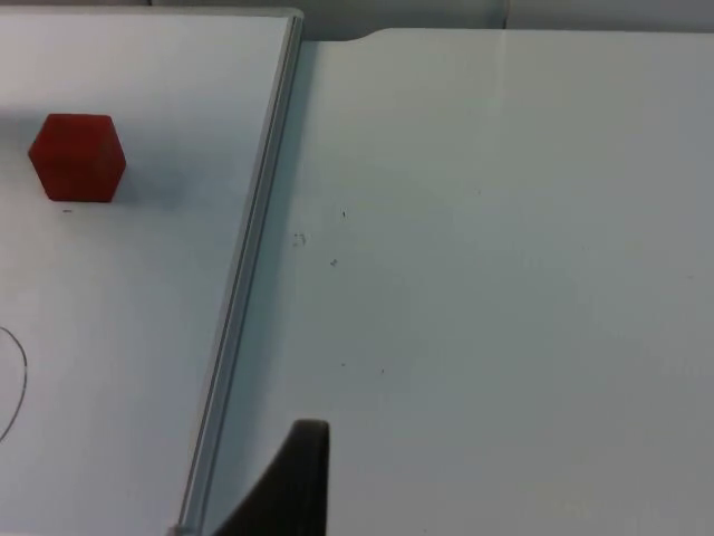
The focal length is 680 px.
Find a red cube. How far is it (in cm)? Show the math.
Position in the image: (75, 151)
Edges: (30, 158), (124, 158)
Apparent size = 124 - 30 = 94 px
Physical size ~ 7.1 cm
Depth = focal length * physical size / apparent size = 680 * 7.1 / 94 = 51.4 cm
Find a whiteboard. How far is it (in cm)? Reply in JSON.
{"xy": [113, 289], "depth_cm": 49.2}
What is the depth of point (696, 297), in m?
0.48
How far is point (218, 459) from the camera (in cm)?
41.3
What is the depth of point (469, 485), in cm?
39.8
